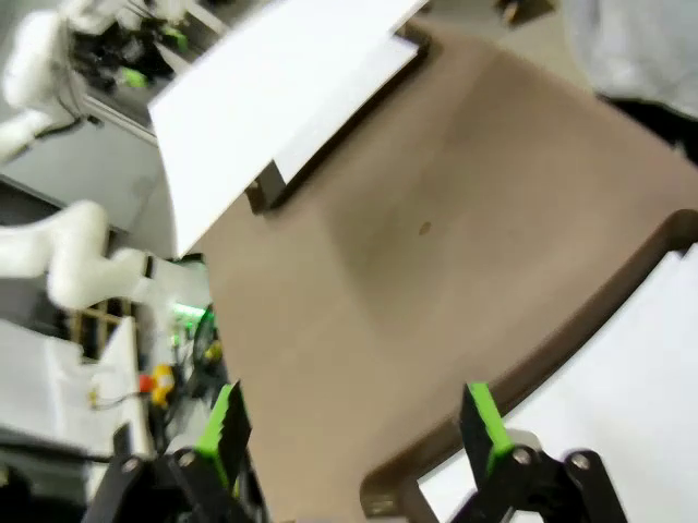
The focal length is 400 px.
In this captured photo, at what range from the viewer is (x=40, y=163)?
136.73 inches

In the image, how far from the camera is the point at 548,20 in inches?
53.18

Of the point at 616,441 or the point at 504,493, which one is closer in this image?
the point at 504,493

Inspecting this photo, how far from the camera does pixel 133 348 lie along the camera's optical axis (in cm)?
109.9

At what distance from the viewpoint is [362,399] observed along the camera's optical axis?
15.66 inches

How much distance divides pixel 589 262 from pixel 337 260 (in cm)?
29.5

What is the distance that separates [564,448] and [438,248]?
9.09 inches

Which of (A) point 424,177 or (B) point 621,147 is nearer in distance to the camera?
(B) point 621,147

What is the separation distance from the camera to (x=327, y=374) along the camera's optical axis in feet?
1.440

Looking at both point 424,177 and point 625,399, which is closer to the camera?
point 625,399

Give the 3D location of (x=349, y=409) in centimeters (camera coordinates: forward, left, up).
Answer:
(40.3, 0.2, -14.5)

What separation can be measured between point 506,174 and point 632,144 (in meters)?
0.137

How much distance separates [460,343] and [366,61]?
19.50 inches

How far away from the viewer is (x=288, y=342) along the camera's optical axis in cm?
49.9

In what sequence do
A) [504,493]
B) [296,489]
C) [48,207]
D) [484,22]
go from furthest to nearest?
[48,207]
[484,22]
[296,489]
[504,493]

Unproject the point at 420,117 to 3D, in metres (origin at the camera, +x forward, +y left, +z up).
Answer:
(0.484, -0.090, 0.204)

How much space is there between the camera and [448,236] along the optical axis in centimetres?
39.7

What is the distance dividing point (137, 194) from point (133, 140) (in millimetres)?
726

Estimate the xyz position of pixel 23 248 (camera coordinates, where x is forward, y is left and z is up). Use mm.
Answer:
(625, 696, 51)

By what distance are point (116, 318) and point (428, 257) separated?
3.398 meters

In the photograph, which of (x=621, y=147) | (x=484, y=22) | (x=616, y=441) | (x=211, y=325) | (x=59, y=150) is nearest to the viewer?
(x=616, y=441)

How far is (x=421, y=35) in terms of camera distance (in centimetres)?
50.8

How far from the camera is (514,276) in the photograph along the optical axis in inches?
13.28
